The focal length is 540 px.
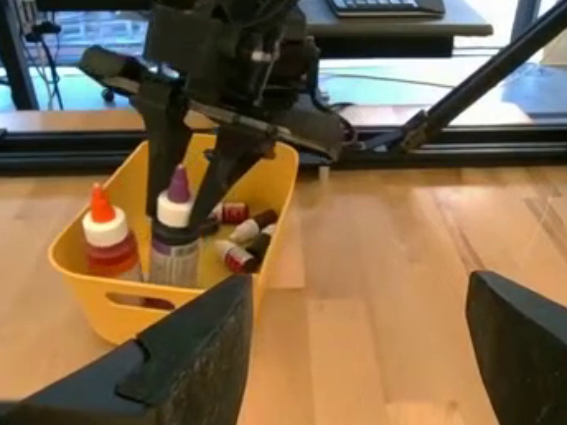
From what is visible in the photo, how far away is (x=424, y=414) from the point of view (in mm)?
340

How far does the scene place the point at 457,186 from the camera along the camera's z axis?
0.563 meters

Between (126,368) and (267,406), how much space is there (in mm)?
298

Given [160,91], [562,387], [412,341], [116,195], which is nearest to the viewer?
[562,387]

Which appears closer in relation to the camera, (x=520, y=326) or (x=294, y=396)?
(x=520, y=326)

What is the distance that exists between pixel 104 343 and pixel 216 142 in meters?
0.172

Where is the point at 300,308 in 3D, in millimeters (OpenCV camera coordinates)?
(14, 75, 419)

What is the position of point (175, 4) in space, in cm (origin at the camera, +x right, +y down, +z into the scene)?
(-15.9, -30.9, 79.2)

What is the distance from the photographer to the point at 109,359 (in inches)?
2.79

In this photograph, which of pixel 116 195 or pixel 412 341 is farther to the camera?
pixel 116 195

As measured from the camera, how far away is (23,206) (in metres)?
0.535

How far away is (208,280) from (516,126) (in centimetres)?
42.1

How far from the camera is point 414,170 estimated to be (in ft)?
1.932

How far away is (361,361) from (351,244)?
0.133 metres

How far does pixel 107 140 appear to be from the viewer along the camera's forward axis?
61.3cm

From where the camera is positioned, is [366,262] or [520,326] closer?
[520,326]

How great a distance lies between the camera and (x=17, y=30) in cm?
184.0

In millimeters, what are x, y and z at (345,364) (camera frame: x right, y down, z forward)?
(44, 107, 374)

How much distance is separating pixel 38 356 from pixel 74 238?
0.091 meters

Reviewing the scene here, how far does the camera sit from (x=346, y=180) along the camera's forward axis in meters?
0.574

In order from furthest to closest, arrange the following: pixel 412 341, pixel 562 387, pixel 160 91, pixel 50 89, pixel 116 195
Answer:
pixel 50 89
pixel 116 195
pixel 412 341
pixel 160 91
pixel 562 387

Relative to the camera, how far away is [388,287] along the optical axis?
1.434 ft

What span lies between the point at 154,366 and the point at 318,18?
83.4cm
